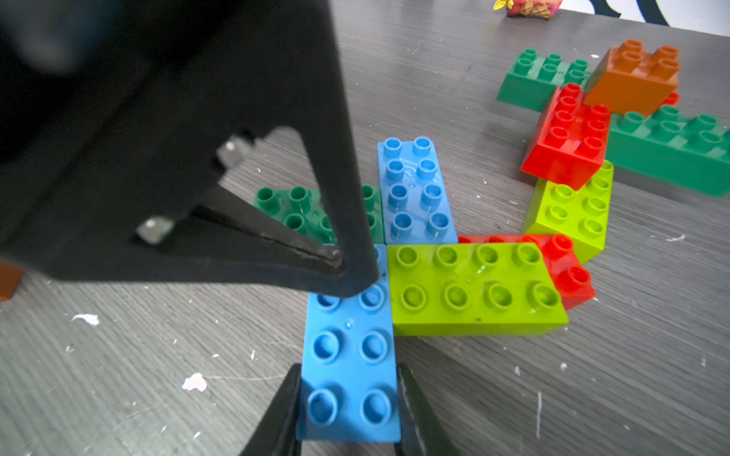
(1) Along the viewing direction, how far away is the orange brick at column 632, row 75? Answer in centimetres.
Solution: approx. 14.4 cm
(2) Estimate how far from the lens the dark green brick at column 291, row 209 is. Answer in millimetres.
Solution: approx. 129 mm
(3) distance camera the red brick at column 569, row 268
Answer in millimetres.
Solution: approx. 109 mm
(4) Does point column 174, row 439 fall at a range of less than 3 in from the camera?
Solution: no
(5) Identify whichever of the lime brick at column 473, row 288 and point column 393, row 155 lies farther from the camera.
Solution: point column 393, row 155
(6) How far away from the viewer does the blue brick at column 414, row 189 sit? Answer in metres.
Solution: approx. 0.136 m
